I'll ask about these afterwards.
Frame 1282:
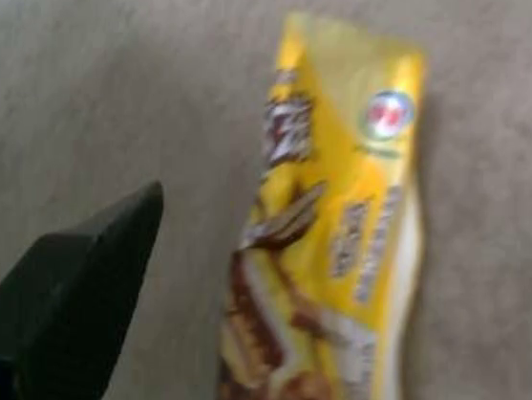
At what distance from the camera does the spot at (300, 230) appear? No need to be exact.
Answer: From the lens, the spot at (300, 230) is about 191 millimeters away.
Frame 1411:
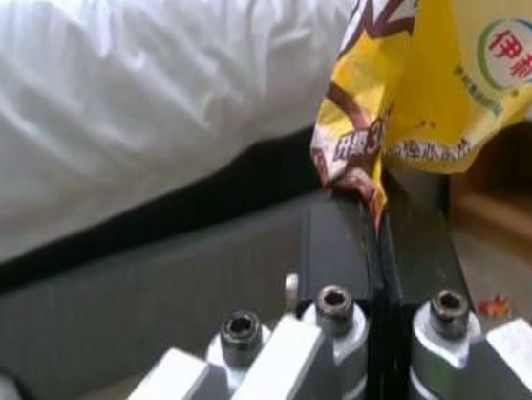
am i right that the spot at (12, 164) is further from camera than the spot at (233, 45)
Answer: No.
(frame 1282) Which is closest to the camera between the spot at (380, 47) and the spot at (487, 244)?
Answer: Of the spot at (380, 47) and the spot at (487, 244), the camera is closer to the spot at (487, 244).
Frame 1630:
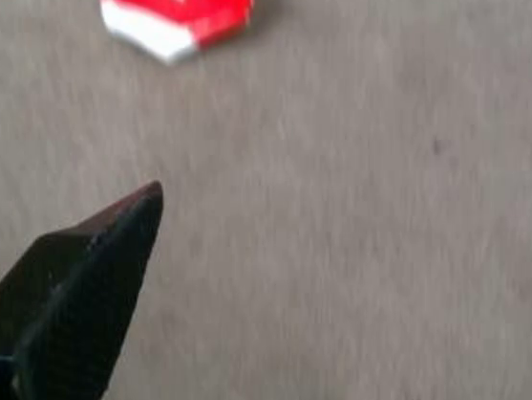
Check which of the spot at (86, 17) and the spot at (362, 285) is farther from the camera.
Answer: In terms of distance to the camera, between the spot at (86, 17) and the spot at (362, 285) the larger belongs to the spot at (86, 17).
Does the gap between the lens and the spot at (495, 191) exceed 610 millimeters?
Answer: No.
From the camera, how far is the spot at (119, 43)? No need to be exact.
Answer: The spot at (119, 43) has a depth from the camera of 377 millimeters.
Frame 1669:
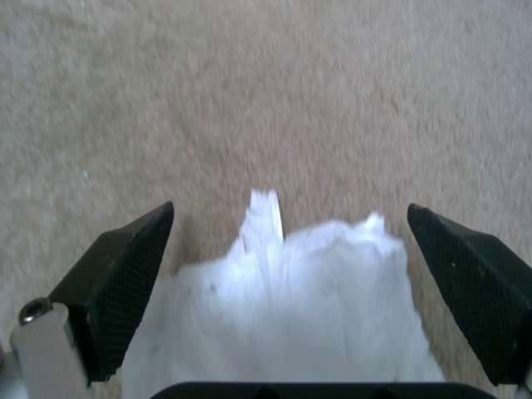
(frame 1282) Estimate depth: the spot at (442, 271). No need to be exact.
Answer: The camera sees the spot at (442, 271) at a depth of 177 millimeters.
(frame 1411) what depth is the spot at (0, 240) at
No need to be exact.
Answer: The estimated depth of the spot at (0, 240) from the camera is 732 millimeters.
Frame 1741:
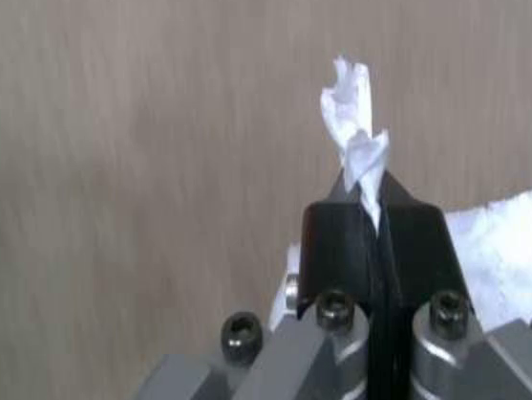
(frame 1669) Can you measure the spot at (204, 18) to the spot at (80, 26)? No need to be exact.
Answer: The vector from the spot at (204, 18) to the spot at (80, 26) has a length of 77 millimeters.
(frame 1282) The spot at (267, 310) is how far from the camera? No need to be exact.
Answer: In camera coordinates, the spot at (267, 310) has a depth of 185 millimeters.
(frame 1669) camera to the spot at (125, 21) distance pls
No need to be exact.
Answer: The spot at (125, 21) sits 174 millimeters from the camera.
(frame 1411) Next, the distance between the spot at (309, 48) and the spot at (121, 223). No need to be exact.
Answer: The spot at (309, 48) and the spot at (121, 223) are 416 millimeters apart.
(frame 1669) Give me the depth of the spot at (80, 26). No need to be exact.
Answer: The estimated depth of the spot at (80, 26) from the camera is 171 millimeters.
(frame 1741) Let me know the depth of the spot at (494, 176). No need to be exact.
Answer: The distance between the camera and the spot at (494, 176) comes out to 237 millimeters.
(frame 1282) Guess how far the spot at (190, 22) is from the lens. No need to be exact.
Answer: The distance between the camera and the spot at (190, 22) comes out to 267 millimeters.
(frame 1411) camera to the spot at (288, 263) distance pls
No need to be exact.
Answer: Measured from the camera, the spot at (288, 263) is 985 millimeters away.
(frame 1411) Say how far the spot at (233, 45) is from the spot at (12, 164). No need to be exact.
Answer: The segment joining the spot at (233, 45) and the spot at (12, 164) has a length of 362 millimeters.
